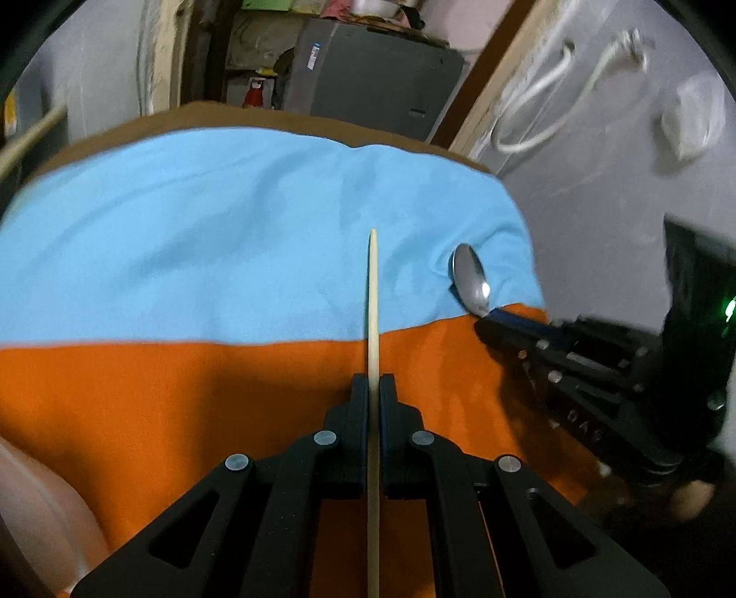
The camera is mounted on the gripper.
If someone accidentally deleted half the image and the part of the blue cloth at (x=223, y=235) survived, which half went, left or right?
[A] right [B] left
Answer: [A]
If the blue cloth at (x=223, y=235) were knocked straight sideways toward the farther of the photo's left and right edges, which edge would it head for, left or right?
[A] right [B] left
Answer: [A]
